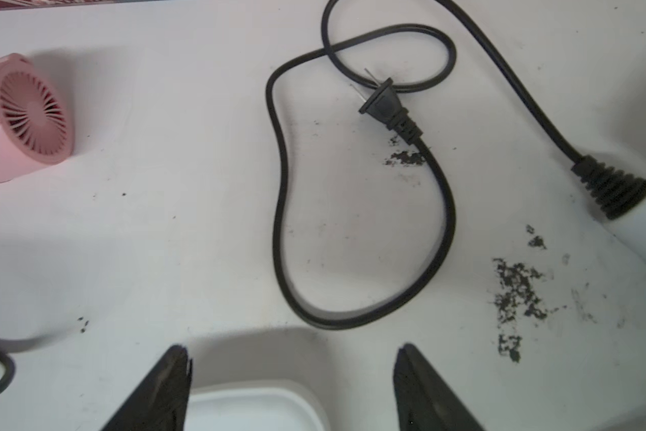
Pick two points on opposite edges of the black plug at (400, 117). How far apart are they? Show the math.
Actual size ≈ 3.8 cm
Edges: (372, 93), (421, 134)
Apparent size = √((421 − 372)² + (134 − 93)²) = 64 px
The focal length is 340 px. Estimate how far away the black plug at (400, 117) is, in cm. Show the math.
Distance from the camera = focal length × actual size ÷ apparent size = 340 × 3.8 ÷ 64 = 20.2 cm
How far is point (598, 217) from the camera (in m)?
0.19
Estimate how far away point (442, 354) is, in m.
0.18
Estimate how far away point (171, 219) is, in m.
0.22
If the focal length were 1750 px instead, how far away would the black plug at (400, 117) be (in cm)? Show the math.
Distance from the camera = focal length × actual size ÷ apparent size = 1750 × 3.8 ÷ 64 = 103.9 cm
